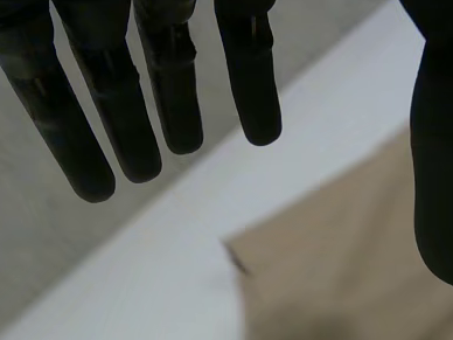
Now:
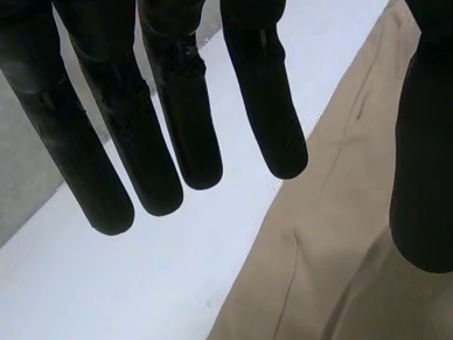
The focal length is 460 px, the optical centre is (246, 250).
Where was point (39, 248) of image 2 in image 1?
[130, 273]
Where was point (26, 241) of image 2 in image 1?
[118, 264]
